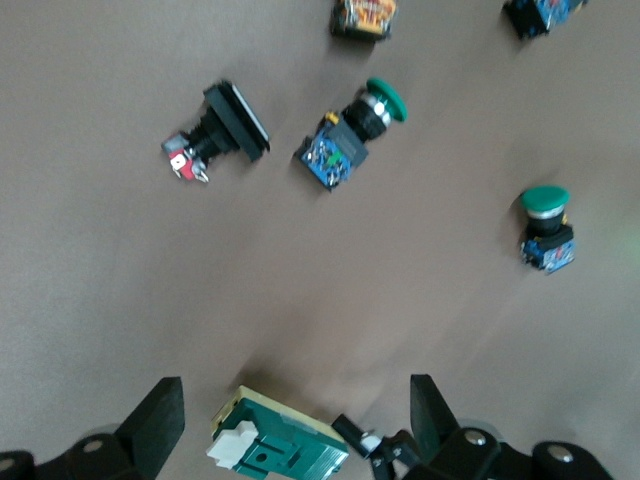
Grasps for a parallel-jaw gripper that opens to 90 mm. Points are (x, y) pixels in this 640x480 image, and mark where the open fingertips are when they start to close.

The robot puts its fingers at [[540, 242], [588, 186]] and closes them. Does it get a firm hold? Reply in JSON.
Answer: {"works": false, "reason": "finger_hits_object"}

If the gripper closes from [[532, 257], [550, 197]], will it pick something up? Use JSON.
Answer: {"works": false, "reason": "too_narrow"}

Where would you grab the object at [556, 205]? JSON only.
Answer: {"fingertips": [[515, 239], [565, 212]]}

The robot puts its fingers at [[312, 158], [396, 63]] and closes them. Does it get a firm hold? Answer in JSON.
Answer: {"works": false, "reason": "finger_hits_object"}

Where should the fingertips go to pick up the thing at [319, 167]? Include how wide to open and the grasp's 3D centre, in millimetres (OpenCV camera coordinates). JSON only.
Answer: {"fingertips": [[314, 101], [368, 159]], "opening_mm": 59, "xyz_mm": [15, -79, 280]}

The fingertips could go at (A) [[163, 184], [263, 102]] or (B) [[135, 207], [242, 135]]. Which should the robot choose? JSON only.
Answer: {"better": "A", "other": "finger_hits_object"}

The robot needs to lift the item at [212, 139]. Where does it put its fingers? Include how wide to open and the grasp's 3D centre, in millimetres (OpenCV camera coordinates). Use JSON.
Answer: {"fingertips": [[197, 53], [243, 188]], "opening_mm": 89, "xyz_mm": [-66, -76, 254]}

